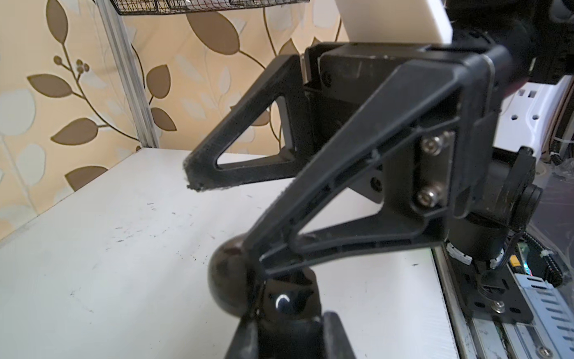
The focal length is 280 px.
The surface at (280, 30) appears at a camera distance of 611 millimeters.
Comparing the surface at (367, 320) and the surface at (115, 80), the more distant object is the surface at (115, 80).
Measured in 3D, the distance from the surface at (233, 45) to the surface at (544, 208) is 687 millimeters.
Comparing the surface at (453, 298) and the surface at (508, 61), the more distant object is the surface at (453, 298).
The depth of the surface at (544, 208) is 457 millimeters.
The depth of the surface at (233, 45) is 655 millimeters.
